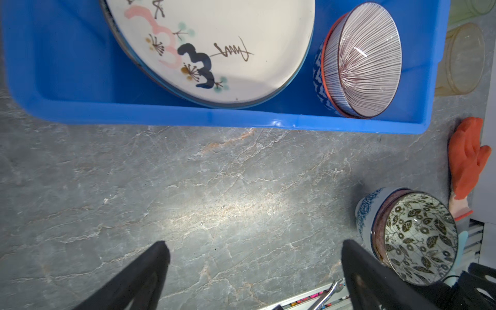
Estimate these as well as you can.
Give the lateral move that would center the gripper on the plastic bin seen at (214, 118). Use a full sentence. The TCP must translate sideways to align with the plastic bin seen at (214, 118), by 2.5 centimetres to the left.
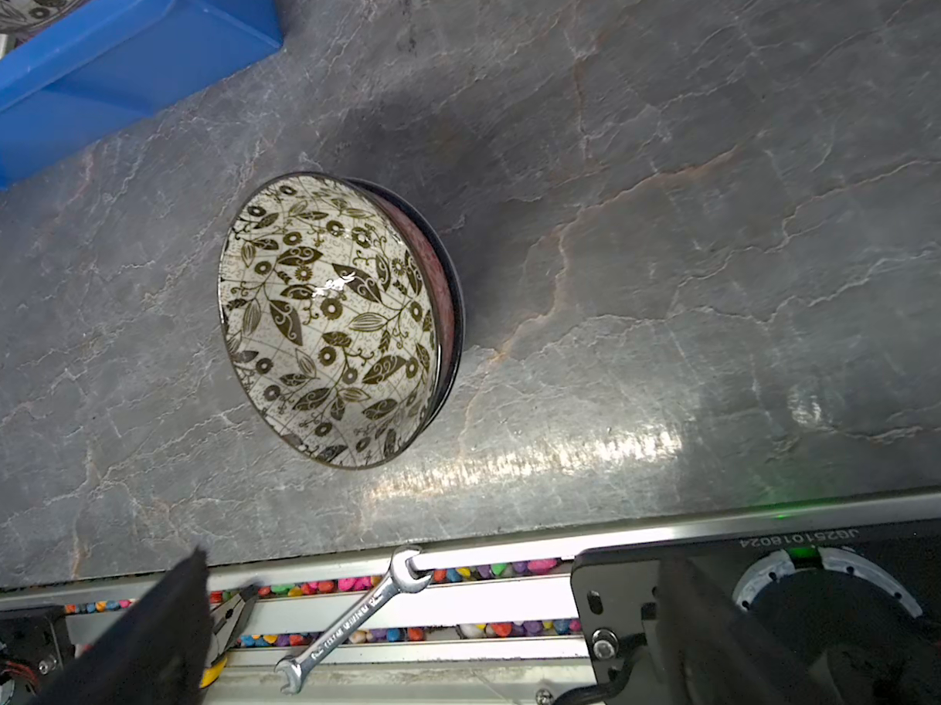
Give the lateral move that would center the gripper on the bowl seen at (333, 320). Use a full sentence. The TCP must translate sideways to align with the bowl seen at (333, 320), by 4.8 centimetres to the left.
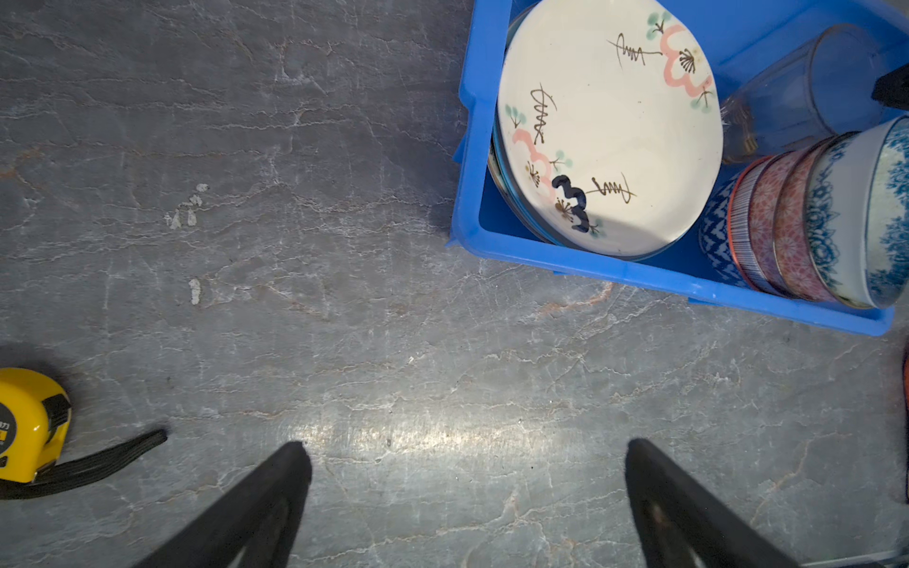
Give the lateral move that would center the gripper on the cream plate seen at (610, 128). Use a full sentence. The TCP must translate sideways to align with the cream plate seen at (610, 128), by 12.7 centimetres to the right.
